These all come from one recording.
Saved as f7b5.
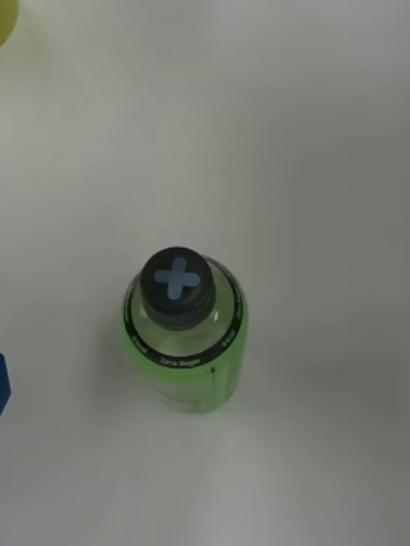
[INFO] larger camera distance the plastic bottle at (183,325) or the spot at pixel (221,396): the spot at pixel (221,396)
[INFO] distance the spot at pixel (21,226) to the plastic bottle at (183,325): 274 mm
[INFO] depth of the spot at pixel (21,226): 477 mm
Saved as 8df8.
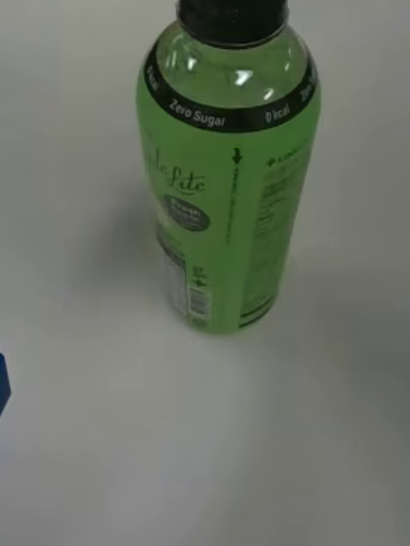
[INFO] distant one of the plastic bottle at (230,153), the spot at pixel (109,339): the spot at pixel (109,339)
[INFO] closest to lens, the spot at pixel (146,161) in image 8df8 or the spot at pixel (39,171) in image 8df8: the spot at pixel (146,161) in image 8df8
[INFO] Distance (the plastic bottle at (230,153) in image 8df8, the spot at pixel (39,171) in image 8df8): 216 mm
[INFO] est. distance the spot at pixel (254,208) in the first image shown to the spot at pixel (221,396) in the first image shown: 166 mm
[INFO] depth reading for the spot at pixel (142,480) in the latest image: 284 mm
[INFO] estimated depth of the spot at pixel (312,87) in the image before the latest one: 514 mm
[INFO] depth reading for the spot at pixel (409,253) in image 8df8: 336 mm
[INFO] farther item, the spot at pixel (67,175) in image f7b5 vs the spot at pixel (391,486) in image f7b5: the spot at pixel (67,175) in image f7b5
